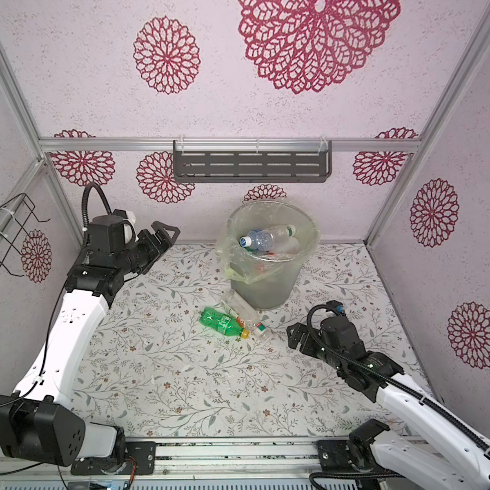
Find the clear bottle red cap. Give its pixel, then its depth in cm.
(287, 246), 93.7 cm
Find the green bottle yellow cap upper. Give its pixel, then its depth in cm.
(228, 325), 93.1 cm
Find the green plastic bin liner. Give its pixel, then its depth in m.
(241, 263), 0.858 m
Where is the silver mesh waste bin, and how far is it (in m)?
(270, 281), 0.956 m
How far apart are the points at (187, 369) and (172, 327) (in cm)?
15.6
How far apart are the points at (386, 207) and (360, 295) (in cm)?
35.2
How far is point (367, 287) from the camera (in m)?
1.096
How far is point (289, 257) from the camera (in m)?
0.801
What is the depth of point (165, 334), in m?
0.977
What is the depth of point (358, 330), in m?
0.987
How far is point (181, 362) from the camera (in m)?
0.919
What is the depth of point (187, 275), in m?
1.135
